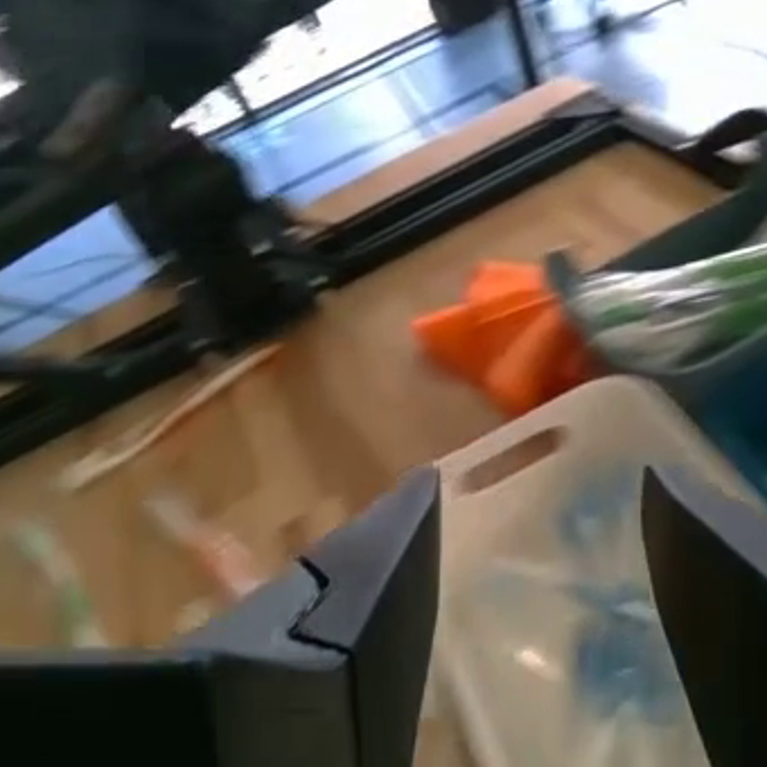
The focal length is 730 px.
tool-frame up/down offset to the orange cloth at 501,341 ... down: 4.0 inches
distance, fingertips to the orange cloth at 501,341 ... 15.0 inches
